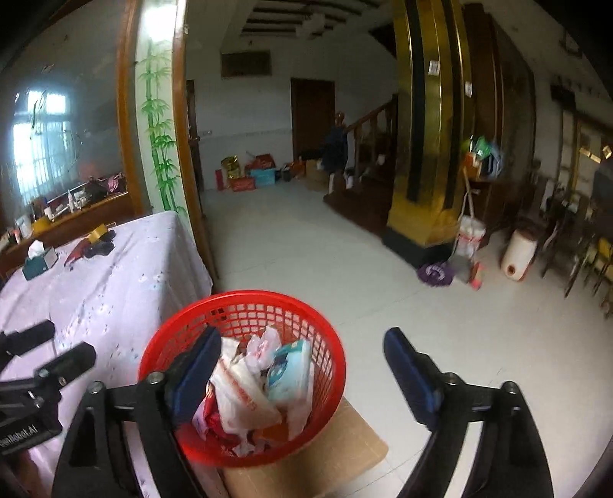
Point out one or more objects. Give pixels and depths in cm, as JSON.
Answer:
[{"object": "teal snack packet", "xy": [287, 368], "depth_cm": 23.1}]

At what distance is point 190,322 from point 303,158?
14.995 ft

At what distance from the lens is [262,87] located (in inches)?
134.68

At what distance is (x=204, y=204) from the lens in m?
3.285

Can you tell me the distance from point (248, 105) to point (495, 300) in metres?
4.587

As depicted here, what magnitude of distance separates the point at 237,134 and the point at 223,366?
4451 millimetres

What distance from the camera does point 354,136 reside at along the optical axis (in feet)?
8.439

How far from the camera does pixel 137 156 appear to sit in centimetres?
77.6

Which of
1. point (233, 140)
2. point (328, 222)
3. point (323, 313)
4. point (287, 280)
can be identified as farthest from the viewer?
point (233, 140)

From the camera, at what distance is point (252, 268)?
1.799 meters

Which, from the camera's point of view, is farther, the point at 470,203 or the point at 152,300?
the point at 470,203

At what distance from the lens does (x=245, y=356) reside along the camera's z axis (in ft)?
0.866

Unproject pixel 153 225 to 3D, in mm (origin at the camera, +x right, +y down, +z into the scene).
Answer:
(-451, -119, 607)

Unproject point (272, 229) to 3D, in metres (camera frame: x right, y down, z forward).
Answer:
(-0.303, -0.365, 2.382)

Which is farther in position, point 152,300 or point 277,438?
point 152,300

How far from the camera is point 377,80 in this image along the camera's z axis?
3.749m

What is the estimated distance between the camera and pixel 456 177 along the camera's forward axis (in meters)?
1.390

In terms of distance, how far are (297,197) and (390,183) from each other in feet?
4.491
